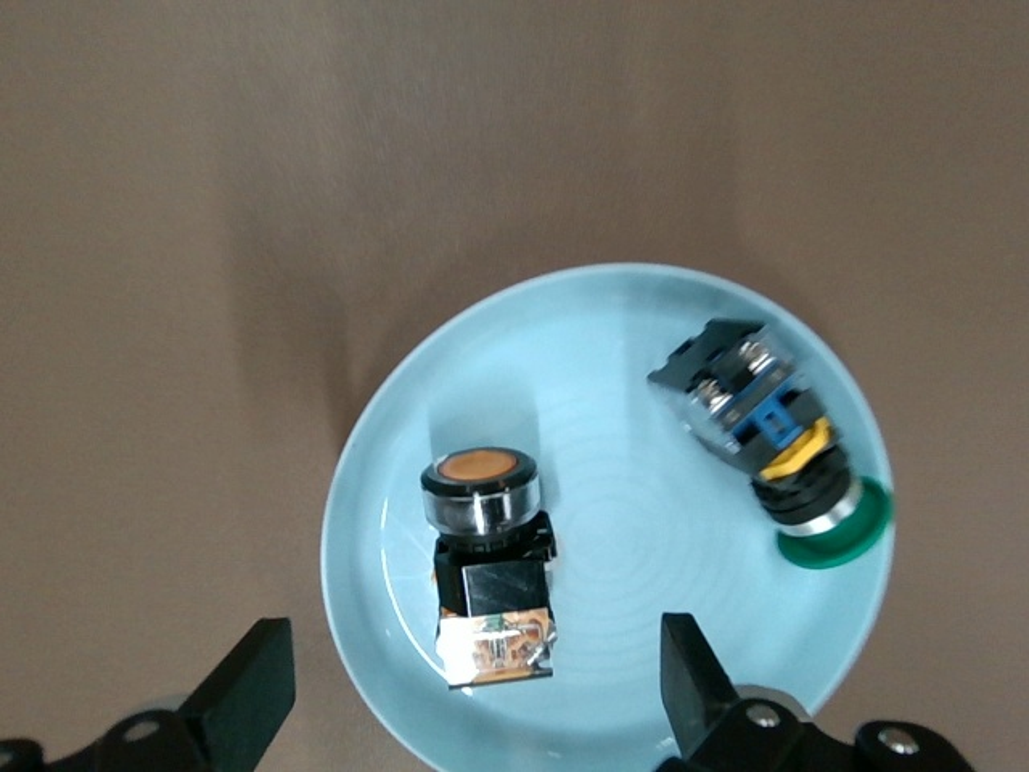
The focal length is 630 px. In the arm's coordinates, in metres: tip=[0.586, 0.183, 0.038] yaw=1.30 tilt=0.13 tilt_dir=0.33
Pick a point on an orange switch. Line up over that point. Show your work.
Orange switch: pixel (481, 531)
Going straight down, the gripper lands at: (479, 591)
Gap right in the picture ≈ 0.001 m
Gap up in the picture ≈ 0.019 m
Picture right, in the arm's axes = (cos(yaw), sin(yaw)) = (cos(1.30), sin(1.30)) = (0.267, 0.964)
Picture up, in the arm's axes = (-sin(yaw), cos(yaw)) = (-0.964, 0.267)
Move = gap right × picture right + gap up × picture up = 0.001 × (0.267, 0.964) + 0.019 × (-0.964, 0.267) = (-0.018, 0.006) m
Target = tip + move = (0.586, 0.183) + (-0.018, 0.006) = (0.568, 0.189) m
Length of the move = √((-0.018)² + 0.006²) = 0.019 m
Lined up before moving (within 0.02 m)? 0.019 < 0.02, so yes
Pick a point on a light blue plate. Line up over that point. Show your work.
Light blue plate: pixel (645, 563)
Going straight down, the gripper lands at: (479, 591)
Gap right in the picture ≈ 0.058 m
Gap up in the picture ≈ -0.009 m (measured parallel to the ground, though from here the point appears above the landing spot)
Picture right, in the arm's axes = (cos(yaw), sin(yaw)) = (cos(1.30), sin(1.30)) = (0.267, 0.964)
Picture up, in the arm's axes = (-sin(yaw), cos(yaw)) = (-0.964, 0.267)
Move = gap right × picture right + gap up × picture up = 0.058 × (0.267, 0.964) + (-0.009) × (-0.964, 0.267) = (0.024, 0.054) m
Target = tip + move = (0.586, 0.183) + (0.024, 0.054) = (0.610, 0.237) m
Length of the move = √(0.024² + 0.054²) = 0.059 m
Lined up before moving (within 0.02 m)? 0.059 ≥ 0.02, so no
